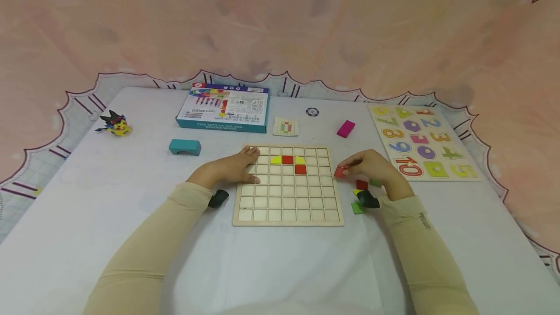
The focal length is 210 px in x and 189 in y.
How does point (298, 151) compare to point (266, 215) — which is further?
point (298, 151)

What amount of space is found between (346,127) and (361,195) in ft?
0.79

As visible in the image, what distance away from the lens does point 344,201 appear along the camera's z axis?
457mm

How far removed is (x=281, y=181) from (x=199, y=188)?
180 millimetres

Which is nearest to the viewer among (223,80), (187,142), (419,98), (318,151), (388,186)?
(388,186)

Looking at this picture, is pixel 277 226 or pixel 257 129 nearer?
pixel 277 226

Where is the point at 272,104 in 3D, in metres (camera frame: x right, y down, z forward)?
(-0.039, -0.180, 0.636)

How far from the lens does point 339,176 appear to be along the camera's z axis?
470 millimetres

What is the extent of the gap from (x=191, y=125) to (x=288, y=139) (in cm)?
24.8

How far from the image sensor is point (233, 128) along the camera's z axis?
541 millimetres

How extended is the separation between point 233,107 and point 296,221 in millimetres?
362

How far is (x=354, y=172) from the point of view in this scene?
0.43 meters

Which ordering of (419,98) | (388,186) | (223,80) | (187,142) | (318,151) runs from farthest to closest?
(419,98) → (223,80) → (318,151) → (187,142) → (388,186)

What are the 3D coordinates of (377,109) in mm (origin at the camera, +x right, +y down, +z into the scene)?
(285, -166, 650)

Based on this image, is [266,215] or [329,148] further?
[329,148]

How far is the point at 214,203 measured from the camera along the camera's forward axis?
40.6 centimetres

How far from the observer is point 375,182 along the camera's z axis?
1.564 ft

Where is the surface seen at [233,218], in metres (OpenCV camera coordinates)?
(-0.104, 0.133, 0.415)

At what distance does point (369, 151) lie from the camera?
0.44 metres

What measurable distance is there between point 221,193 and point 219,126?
20.8 cm

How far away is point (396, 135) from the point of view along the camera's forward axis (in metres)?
0.59

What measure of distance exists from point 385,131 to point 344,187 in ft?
0.81

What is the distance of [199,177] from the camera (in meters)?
0.37
